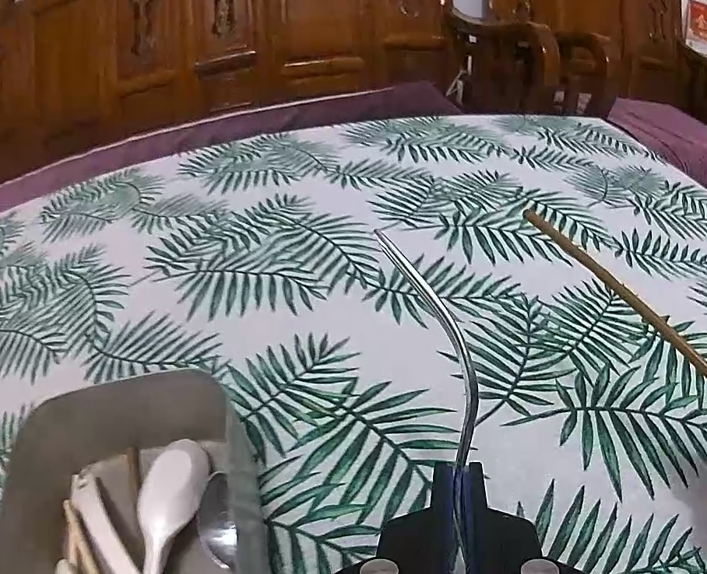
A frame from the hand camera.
| measured depth of the point at (188, 78) (cm) | 112.0 |
| the point at (212, 169) depth (cm) | 55.0 |
| the point at (308, 81) → the point at (627, 470) length (cm) | 118.3 |
| camera-to-point at (557, 335) distance (cm) | 28.5 |
| estimated depth of the point at (702, 218) (cm) | 41.4 |
| distance camera to the point at (308, 81) (cm) | 116.6 |
| depth to the point at (58, 434) (cm) | 21.0 |
